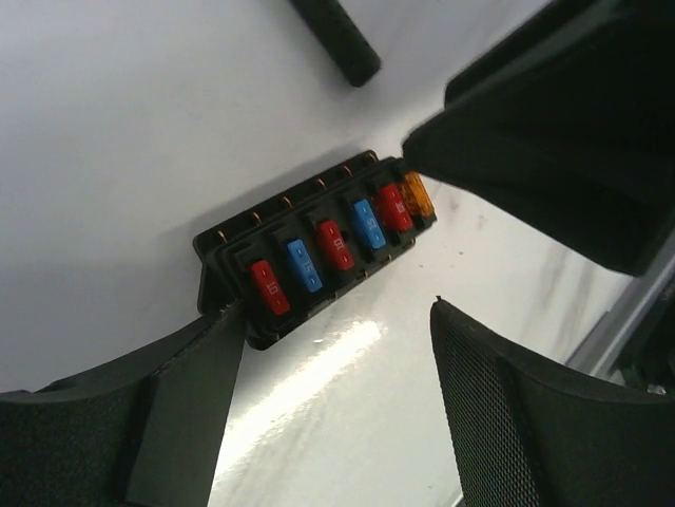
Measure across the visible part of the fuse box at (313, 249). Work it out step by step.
True span ≈ 4.8 cm
Opposite edges: (276, 195), (343, 292)
Span in the image = sqrt((343 - 276)^2 + (292 - 195)^2) = 118 px
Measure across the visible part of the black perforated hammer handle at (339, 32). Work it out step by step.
True span ≈ 1.6 cm
Opposite edges: (323, 45), (353, 23)
Span in the image = sqrt((353 - 323)^2 + (45 - 23)^2) = 37 px
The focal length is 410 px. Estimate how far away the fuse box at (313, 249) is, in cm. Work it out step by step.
Depth = focal length * true span / span in the image = 410 * 4.8 / 118 = 16.7 cm
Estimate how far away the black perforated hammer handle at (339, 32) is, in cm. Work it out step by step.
Depth = focal length * true span / span in the image = 410 * 1.6 / 37 = 17.7 cm
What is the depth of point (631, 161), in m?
0.10
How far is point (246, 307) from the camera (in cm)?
14.9
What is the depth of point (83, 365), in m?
0.14
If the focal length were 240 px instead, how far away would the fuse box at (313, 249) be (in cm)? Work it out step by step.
Depth = focal length * true span / span in the image = 240 * 4.8 / 118 = 9.8 cm
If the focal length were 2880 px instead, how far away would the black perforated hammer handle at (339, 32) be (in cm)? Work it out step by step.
Depth = focal length * true span / span in the image = 2880 * 1.6 / 37 = 124.5 cm
